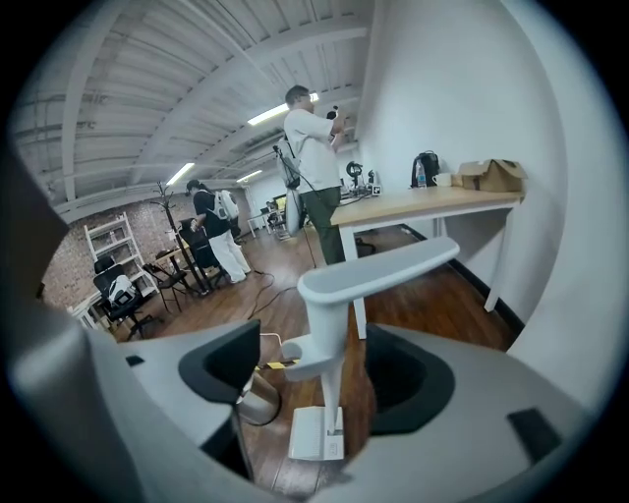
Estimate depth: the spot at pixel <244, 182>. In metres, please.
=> About 5.166 m
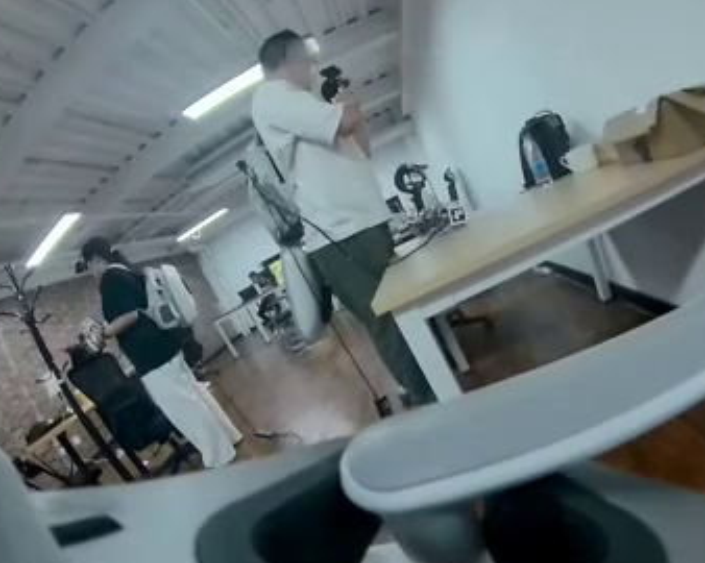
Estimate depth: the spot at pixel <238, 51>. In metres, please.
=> About 2.694 m
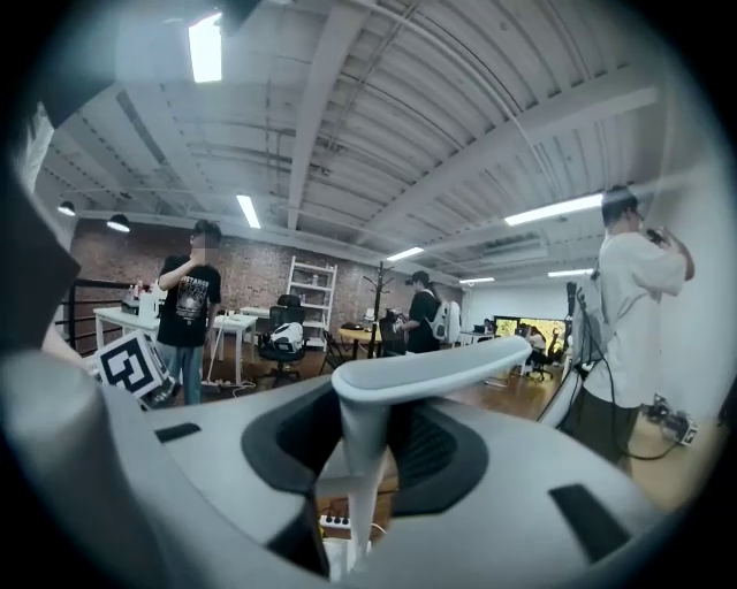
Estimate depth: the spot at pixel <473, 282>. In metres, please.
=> About 4.859 m
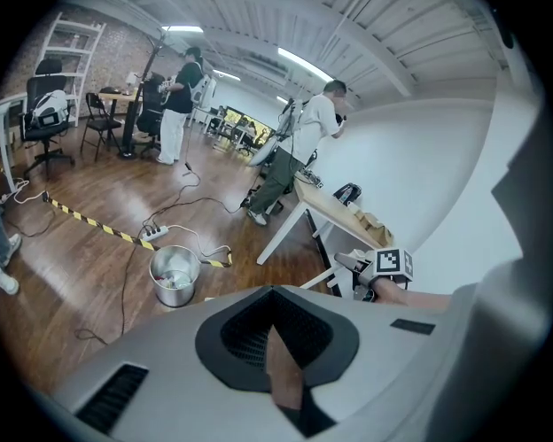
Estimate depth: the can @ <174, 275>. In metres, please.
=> About 0.686 m
